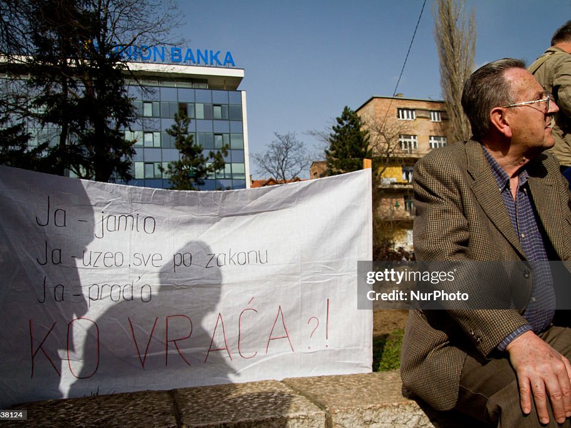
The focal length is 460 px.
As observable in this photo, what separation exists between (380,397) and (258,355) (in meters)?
0.99

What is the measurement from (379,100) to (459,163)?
165 feet

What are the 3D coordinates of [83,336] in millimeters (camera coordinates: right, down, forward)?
(-1145, 694, 2654)

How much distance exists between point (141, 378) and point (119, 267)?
0.66 m

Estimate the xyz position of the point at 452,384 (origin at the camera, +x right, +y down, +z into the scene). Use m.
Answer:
(0.62, 0.64, 1.72)

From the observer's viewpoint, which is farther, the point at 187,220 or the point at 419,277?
the point at 187,220

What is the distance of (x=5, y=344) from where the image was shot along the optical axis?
8.07 feet

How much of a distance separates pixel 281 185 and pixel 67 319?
5.02ft

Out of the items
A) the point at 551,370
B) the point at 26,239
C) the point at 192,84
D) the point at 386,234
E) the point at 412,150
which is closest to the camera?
the point at 551,370

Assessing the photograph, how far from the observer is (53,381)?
2537 mm

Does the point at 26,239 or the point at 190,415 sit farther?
the point at 26,239

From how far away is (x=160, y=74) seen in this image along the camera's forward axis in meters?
18.3

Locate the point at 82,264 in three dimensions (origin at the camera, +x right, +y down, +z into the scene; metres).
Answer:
(-1.19, 0.30, 2.73)

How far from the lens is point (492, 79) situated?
2.09 m

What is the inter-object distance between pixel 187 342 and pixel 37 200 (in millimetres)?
1195

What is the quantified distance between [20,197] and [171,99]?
52.4 m

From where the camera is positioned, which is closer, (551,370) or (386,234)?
(551,370)

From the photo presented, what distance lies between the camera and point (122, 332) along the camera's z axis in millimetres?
2730

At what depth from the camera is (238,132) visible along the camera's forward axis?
180ft

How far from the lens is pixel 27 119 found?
8.56 m

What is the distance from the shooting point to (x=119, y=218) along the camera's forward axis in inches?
114

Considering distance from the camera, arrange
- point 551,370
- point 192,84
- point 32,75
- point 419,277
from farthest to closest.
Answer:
1. point 192,84
2. point 32,75
3. point 419,277
4. point 551,370

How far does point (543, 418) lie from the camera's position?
142 centimetres
